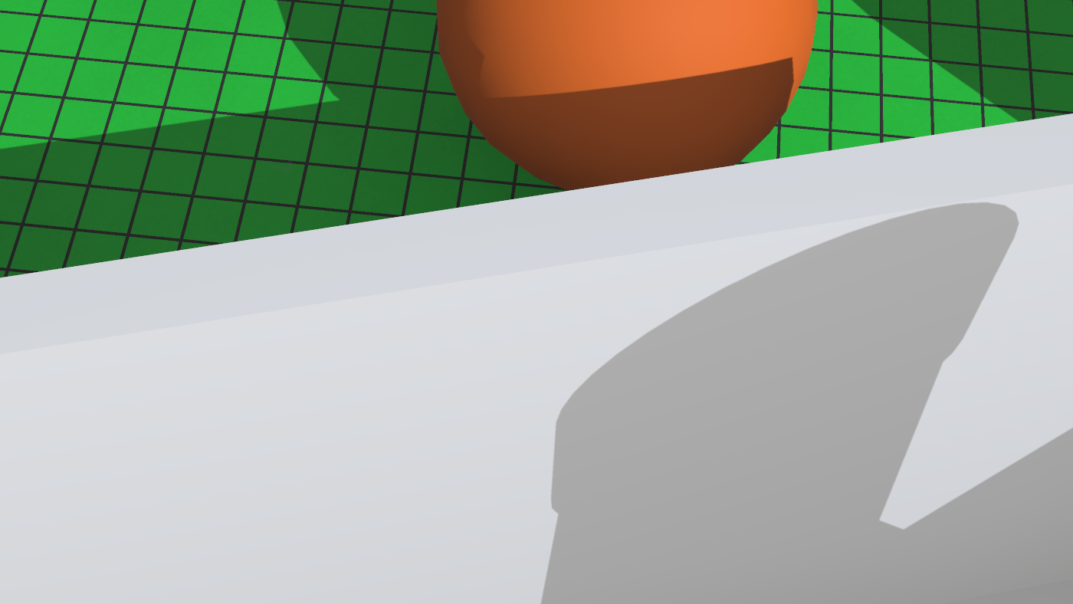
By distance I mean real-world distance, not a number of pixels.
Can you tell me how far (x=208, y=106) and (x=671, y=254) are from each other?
0.575ft

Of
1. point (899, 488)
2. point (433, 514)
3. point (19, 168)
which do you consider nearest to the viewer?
point (433, 514)

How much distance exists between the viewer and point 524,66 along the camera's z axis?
0.25 m

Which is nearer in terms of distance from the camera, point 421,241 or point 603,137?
point 421,241

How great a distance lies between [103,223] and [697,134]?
0.11m

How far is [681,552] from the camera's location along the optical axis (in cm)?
20.4

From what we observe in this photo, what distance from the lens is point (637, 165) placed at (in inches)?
10.06

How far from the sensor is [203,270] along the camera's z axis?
0.450 feet

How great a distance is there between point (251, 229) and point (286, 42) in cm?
4.3

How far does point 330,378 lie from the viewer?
0.483 feet

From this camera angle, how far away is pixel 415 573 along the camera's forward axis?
0.19 metres

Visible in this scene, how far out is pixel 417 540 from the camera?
184mm

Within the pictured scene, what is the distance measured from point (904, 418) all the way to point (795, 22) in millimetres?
92

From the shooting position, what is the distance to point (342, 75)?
0.986 feet

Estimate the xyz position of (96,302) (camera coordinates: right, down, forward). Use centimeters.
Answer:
(-3.7, 0.0, 13.5)

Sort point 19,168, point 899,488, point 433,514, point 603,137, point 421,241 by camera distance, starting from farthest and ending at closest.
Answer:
point 19,168
point 603,137
point 899,488
point 433,514
point 421,241

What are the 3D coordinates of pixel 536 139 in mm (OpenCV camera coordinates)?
(0, -26, 256)

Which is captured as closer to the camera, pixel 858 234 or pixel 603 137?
pixel 858 234

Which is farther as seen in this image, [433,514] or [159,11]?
[159,11]

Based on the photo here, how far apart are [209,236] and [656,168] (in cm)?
8.2

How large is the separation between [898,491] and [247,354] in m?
0.10

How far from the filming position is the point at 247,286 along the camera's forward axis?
0.14m

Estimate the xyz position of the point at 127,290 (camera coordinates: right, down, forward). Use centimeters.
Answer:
(-3.5, -0.1, 13.6)
